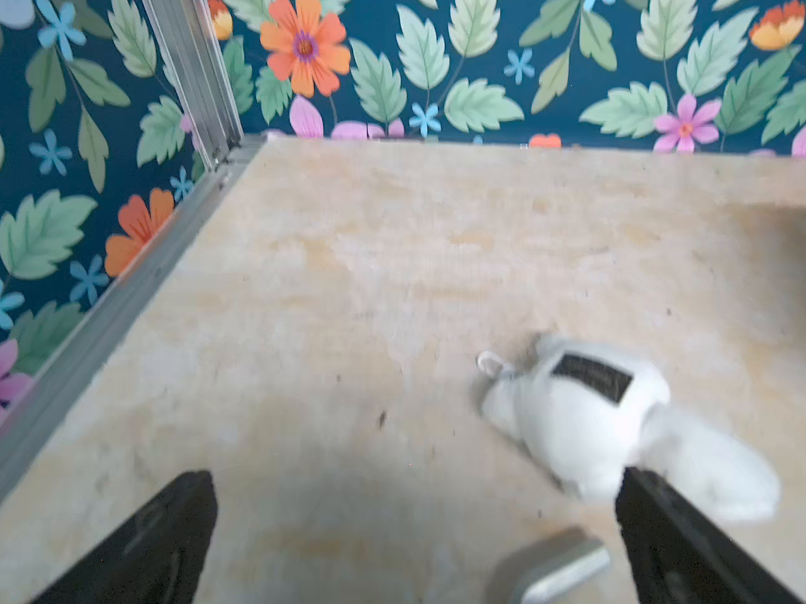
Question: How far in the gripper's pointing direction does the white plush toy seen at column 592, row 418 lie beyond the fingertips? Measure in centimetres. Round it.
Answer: 6 cm

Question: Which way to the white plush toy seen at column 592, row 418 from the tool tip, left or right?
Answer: right

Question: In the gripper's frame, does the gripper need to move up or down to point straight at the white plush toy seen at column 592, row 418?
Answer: down

